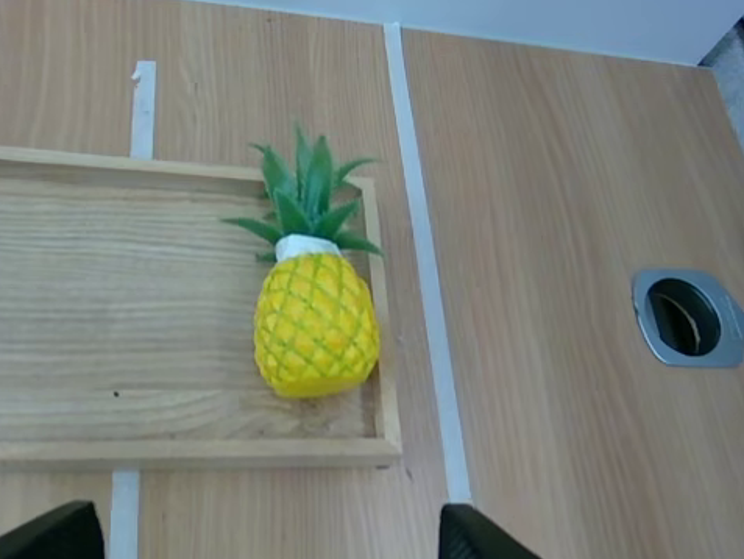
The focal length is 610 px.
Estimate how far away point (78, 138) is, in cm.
33.9
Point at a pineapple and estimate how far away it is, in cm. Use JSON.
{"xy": [315, 330], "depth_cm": 25.5}
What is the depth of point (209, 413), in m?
0.291
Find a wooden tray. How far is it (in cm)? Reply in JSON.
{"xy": [46, 306], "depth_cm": 29.2}
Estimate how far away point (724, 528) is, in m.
0.338
